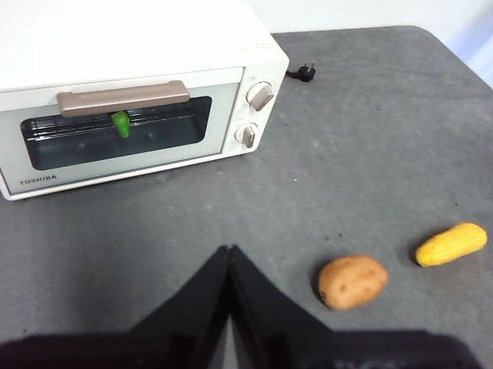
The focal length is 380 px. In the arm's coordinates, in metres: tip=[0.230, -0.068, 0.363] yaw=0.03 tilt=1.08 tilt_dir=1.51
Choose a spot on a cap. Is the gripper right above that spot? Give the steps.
Cap: at (121, 123)
Spot straight below the gripper: below the picture
Offset right in the picture ≈ -0.097 m
Offset up in the picture ≈ 0.306 m
Picture right, in the arm's axes = (cos(yaw), sin(yaw)) = (cos(0.03), sin(0.03)) = (1.000, 0.030)
Picture up, in the arm's axes = (-sin(yaw), cos(yaw)) = (-0.030, 1.000)
Move = offset right × picture right + offset up × picture up = -0.097 × (1.000, 0.030) + 0.306 × (-0.030, 1.000) = (-0.106, 0.303) m
New position = tip + move = (0.230, -0.068) + (-0.106, 0.303) = (0.124, 0.235) m
Length of the move = √((-0.106)² + 0.303²) = 0.321 m
Lined up (within 0.02 m)? 0.321 ≥ 0.02, so no
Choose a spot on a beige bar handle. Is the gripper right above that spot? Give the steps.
Beige bar handle: at (122, 100)
Spot straight below the gripper: below the picture
Offset right in the picture ≈ -0.087 m
Offset up in the picture ≈ 0.267 m
Picture right, in the arm's axes = (cos(yaw), sin(yaw)) = (cos(0.03), sin(0.03)) = (1.000, 0.030)
Picture up, in the arm's axes = (-sin(yaw), cos(yaw)) = (-0.030, 1.000)
Move = offset right × picture right + offset up × picture up = -0.087 × (1.000, 0.030) + 0.267 × (-0.030, 1.000) = (-0.095, 0.264) m
New position = tip + move = (0.230, -0.068) + (-0.095, 0.264) = (0.135, 0.196) m
Length of the move = √((-0.095)² + 0.264²) = 0.281 m
Lined up (within 0.02 m)? 0.281 ≥ 0.02, so no
